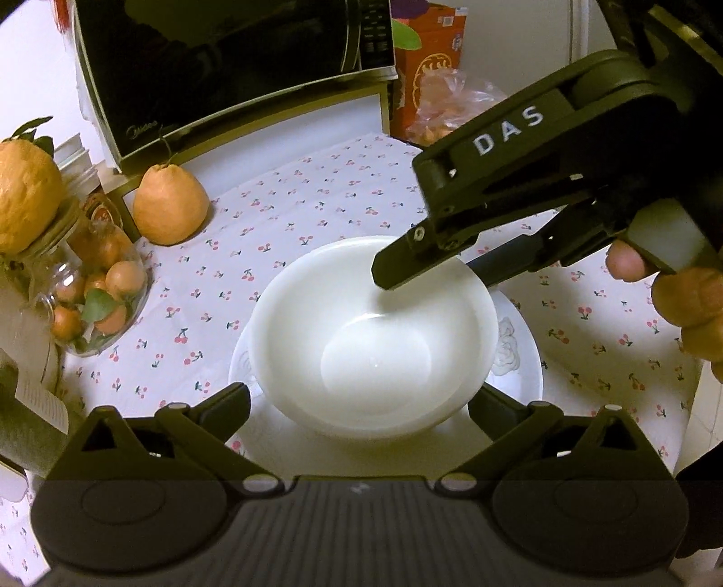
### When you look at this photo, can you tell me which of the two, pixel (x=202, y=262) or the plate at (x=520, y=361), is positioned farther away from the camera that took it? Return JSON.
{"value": "pixel (x=202, y=262)"}

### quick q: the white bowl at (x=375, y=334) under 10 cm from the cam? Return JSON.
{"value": false}

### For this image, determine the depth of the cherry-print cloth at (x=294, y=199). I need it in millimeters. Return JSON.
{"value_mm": 409}

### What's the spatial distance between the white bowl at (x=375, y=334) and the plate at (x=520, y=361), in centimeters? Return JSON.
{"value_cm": 9.0}

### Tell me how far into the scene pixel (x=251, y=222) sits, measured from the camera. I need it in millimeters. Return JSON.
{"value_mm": 383}

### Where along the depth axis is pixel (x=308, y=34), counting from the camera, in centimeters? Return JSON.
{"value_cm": 34.6}

